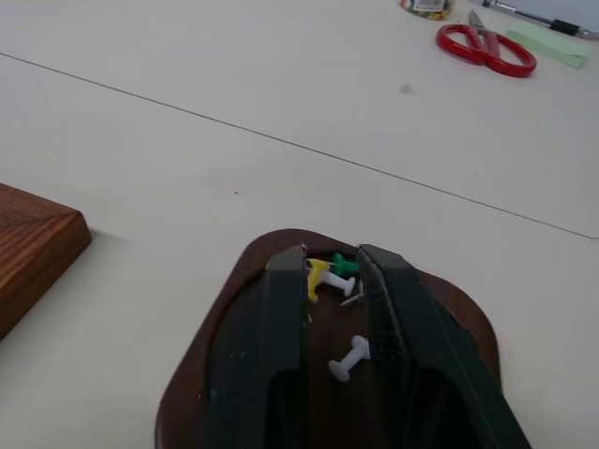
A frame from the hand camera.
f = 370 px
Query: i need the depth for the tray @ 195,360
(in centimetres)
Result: The depth is 10.8 centimetres.
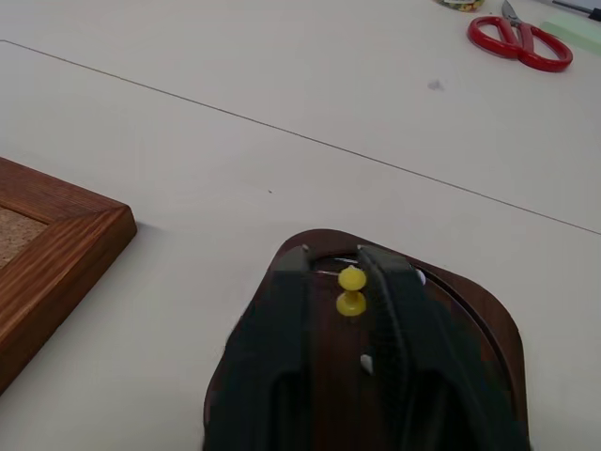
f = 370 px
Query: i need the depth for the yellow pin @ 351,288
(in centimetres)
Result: The depth is 9.5 centimetres.
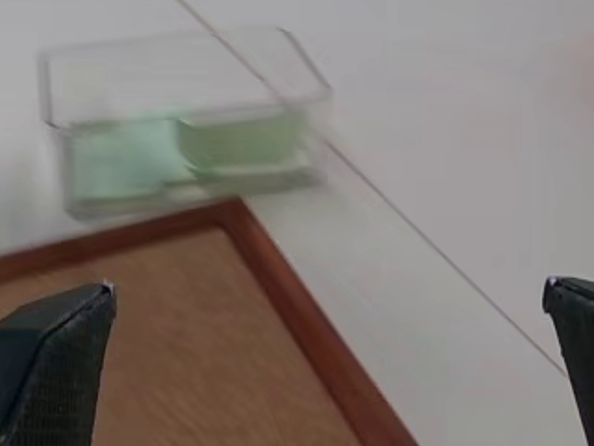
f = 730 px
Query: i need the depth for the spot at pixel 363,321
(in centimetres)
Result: The depth is 32.4 centimetres.
